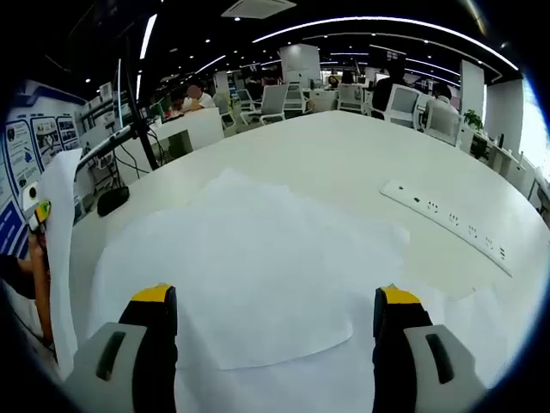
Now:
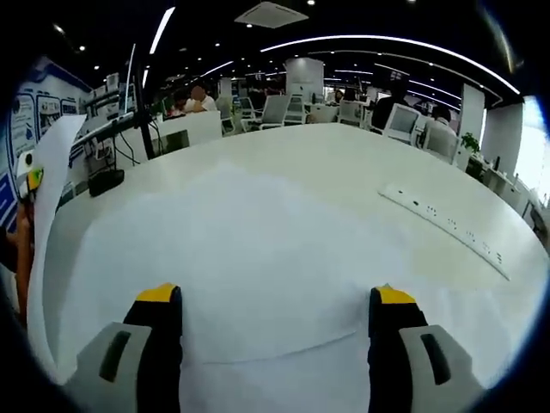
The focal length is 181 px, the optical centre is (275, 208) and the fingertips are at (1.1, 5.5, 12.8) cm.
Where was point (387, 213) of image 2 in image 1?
[387, 213]
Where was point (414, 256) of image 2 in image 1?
[413, 259]
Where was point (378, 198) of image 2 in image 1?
[379, 196]
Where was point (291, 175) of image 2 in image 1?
[292, 178]
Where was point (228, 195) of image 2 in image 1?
[231, 208]
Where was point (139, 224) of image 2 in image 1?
[150, 245]
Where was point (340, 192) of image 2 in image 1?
[341, 194]
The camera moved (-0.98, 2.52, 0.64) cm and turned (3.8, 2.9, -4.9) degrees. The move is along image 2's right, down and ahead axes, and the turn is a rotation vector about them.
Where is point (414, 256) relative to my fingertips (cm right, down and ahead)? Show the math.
Same point in image 1: (413, 259)
Lens distortion: too large to triangulate
Depth ≈ 13.3 cm
Right of the camera ≈ 13.6 cm
Down from the camera ≈ 4.7 cm
From the fingertips = (right, down, depth) - fingertips = (13.6, 4.7, 13.3) - (1.1, 5.5, 12.8) = (12.5, -0.8, 0.5) cm
Between the fingers? no
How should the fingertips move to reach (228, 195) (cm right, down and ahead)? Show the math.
Same point in image 1: (231, 208)
Lens distortion: small
Corrected for the turn = (231, 208) rotated by (-3.8, -2.9, 4.9) degrees = (221, 216)
Parallax in y = 216 - 195 = 21 px
Pixels from centre = 216 - 208 = 8 px
Depth = (focal length · move down - pixels from centre · move ahead) / parallax = (181 · 2.52 - 8 · 0.64) / 21 = (456.12 - 5.12) / 21 = 451 / 21 = 21.5 cm
Right of the camera = (x - centre x) · depth / focal length = (228 - 275) · 21.5 / 181 = -5.6 cm
Down from the camera = (y - centre y) · depth / focal length = (195 - 208) · 21.5 / 181 = -1.5 cm
From the fingertips = (right, down, depth) - fingertips = (-5.6, -1.5, 21.5) - (1.1, 5.5, 12.8) = (-6.7, -7.0, 8.7) cm
Between the fingers? no
